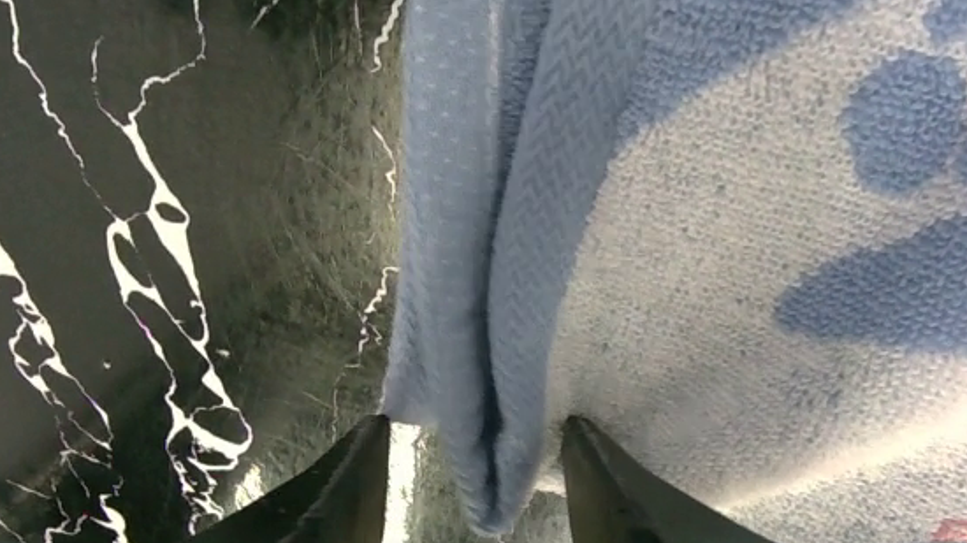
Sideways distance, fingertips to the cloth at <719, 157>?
right by 1.5 in

